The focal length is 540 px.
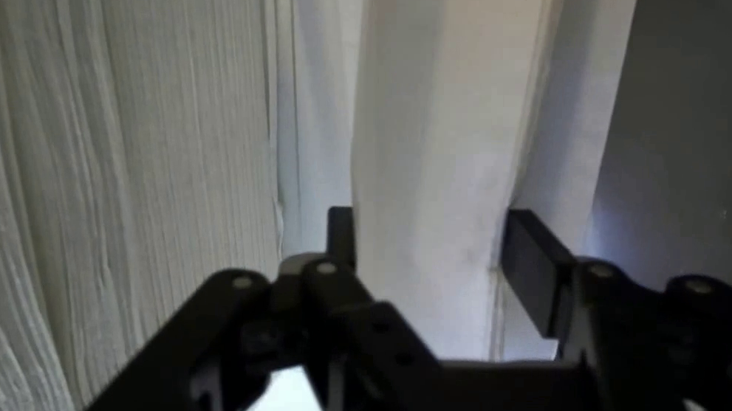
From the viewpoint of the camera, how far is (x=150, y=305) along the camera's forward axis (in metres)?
0.182

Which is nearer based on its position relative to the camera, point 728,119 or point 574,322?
point 574,322

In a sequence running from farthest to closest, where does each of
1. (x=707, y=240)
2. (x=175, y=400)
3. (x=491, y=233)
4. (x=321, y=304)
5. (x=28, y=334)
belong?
(x=707, y=240)
(x=491, y=233)
(x=28, y=334)
(x=321, y=304)
(x=175, y=400)

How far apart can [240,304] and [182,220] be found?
9.4 centimetres

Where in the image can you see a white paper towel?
(444, 103)

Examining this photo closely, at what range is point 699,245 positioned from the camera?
0.394 metres

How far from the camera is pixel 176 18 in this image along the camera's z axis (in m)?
0.173

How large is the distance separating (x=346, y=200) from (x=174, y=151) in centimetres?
9.6

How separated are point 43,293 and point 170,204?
0.183ft

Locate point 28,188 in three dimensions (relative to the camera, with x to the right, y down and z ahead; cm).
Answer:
(-8.2, -0.4, 12.7)

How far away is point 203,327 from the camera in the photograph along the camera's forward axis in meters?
0.102

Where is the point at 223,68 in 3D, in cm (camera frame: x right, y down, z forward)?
(-5.5, -5.3, 20.5)

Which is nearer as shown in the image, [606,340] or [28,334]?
[606,340]

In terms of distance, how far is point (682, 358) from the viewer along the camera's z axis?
0.121 metres

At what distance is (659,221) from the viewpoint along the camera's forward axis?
39.4 centimetres

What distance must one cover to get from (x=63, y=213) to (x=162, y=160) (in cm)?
4.4

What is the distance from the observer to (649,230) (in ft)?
1.308

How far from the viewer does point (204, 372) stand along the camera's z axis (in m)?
0.091
